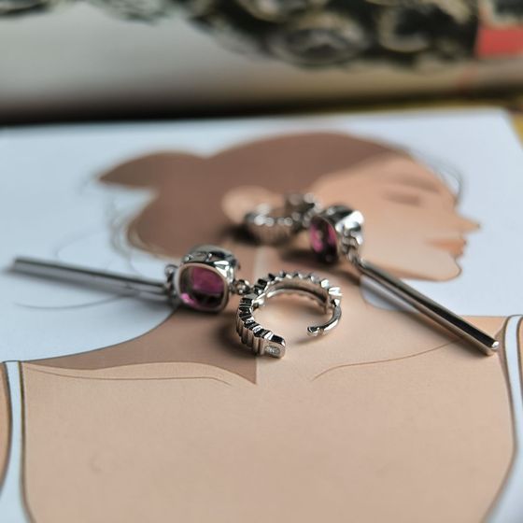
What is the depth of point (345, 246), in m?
0.08
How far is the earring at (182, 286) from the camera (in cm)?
7.0
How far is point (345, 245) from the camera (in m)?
0.08
